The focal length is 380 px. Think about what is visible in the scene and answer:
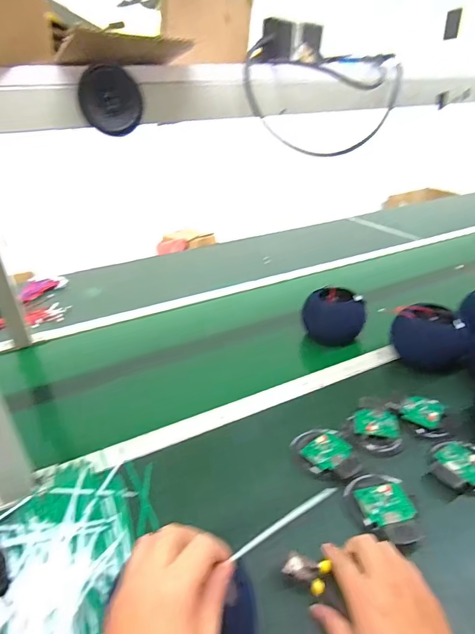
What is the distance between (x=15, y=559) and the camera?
440mm

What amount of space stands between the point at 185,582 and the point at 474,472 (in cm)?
43.2

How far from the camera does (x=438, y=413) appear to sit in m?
0.597

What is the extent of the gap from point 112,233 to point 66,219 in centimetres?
33.3

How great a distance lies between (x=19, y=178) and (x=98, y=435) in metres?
1.678

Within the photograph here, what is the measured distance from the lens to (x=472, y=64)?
1.046 m

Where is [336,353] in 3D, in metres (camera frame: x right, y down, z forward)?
(0.218, 0.079, 0.843)

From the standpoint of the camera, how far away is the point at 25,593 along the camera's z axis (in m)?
0.404

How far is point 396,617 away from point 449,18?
1370mm

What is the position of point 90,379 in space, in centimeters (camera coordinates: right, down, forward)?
(-38.4, 16.3, 100.6)

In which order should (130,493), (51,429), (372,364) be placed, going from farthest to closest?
(51,429) → (372,364) → (130,493)

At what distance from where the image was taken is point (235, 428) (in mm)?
634

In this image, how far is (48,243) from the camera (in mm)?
2353

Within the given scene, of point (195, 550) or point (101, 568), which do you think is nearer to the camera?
point (195, 550)

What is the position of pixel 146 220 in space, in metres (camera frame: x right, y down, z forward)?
(-0.647, -0.685, 2.747)

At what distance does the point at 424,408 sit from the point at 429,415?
21mm

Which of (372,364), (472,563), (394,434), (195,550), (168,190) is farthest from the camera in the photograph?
(168,190)

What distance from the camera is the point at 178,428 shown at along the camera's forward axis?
2.047 ft

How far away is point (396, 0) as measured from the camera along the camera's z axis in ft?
3.644

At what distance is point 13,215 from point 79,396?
5.303 feet

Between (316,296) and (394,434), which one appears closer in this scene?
(394,434)

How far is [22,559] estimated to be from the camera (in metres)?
0.442
